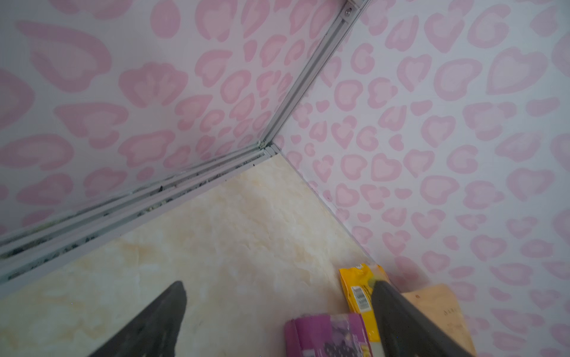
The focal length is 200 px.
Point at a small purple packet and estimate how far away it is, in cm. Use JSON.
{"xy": [319, 335], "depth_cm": 29.6}
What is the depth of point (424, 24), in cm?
40.0
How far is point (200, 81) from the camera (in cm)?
31.1
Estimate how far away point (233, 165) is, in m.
0.510
